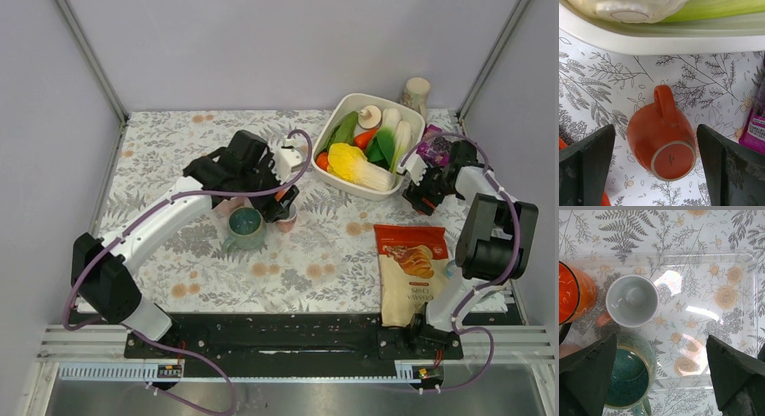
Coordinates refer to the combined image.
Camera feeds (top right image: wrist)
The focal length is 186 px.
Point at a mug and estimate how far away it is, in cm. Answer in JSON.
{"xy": [662, 143], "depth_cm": 14.0}
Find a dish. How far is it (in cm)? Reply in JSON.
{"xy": [713, 40], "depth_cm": 9.6}
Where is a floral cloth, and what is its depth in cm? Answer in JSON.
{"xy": [580, 77], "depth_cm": 16.2}
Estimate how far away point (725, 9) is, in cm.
15.0
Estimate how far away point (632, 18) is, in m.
0.090
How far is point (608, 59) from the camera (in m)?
0.163
